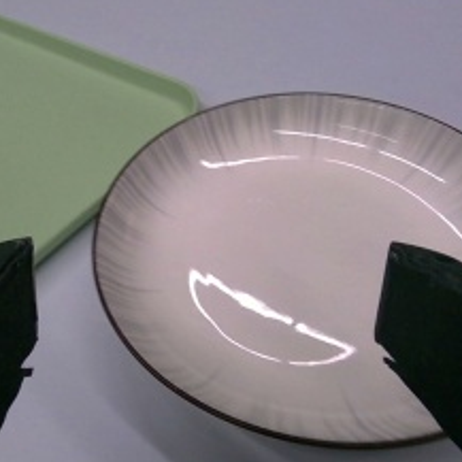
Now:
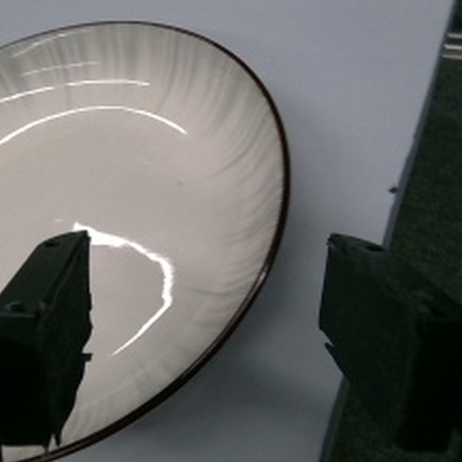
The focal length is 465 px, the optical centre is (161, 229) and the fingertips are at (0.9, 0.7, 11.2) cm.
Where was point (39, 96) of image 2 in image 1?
[286, 139]
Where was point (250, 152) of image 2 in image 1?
out of view
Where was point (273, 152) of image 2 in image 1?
out of view
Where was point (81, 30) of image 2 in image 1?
[346, 101]
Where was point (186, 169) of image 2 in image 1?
[430, 239]
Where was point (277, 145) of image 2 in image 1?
out of view
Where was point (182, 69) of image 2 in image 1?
[437, 154]
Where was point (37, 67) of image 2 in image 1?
[293, 116]
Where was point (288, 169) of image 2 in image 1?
out of view
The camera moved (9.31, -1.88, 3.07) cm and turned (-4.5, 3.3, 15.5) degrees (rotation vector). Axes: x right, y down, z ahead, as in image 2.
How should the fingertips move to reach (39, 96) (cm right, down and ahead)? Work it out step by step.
Same point in image 1: (286, 139)
Lens distortion: small
Corrected for the turn = (286, 139) rotated by (4.5, -3.3, -15.5) degrees = (227, 75)
Disparity in x = 227 - 39 = 188 px
Pixels from centre = 227 - 161 = 66 px
Depth = (focal length * move right - pixels from centre * move ahead) / disparity = (465 * 9.31 - 66 * 3.07) / 188 = (4329.15 - 202.62) / 188 = 4126.53 / 188 = 21.9 cm
Right of the camera = (x - centre x) * depth / focal length = (39 - 161) * 21.9 / 465 = -5.7 cm
Down from the camera = (y - centre y) * depth / focal length = (96 - 229) * 21.9 / 465 = -6.3 cm
From the fingertips = (right, down, depth) - fingertips = (-5.7, -6.3, 21.9) - (0.9, 0.7, 11.2) = (-6.6, -7.0, 10.7) cm
Would the fingertips close on that exact spot? no
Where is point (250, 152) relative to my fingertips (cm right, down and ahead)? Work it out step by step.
Same point in image 1: out of view, so can't triangulate
Depth: about 16.1 cm
Right of the camera = (x - centre x) * depth / focal length = (250 - 161) * 16.1 / 465 = 3.1 cm
Down from the camera = (y - centre y) * depth / focal length = (152 - 229) * 16.1 / 465 = -2.7 cm
From the fingertips = (right, down, depth) - fingertips = (3.1, -2.7, 16.1) - (0.9, 0.7, 11.2) = (2.2, -3.4, 4.9) cm
Would the fingertips close on that exact spot? no
